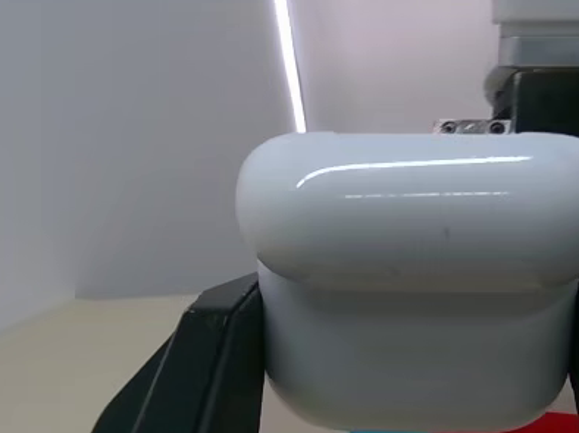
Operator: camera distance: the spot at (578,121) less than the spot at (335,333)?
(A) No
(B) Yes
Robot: A
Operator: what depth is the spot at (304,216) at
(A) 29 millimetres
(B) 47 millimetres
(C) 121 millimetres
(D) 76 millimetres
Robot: D
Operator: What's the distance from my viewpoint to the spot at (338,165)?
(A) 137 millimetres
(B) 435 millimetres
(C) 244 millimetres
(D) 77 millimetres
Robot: D
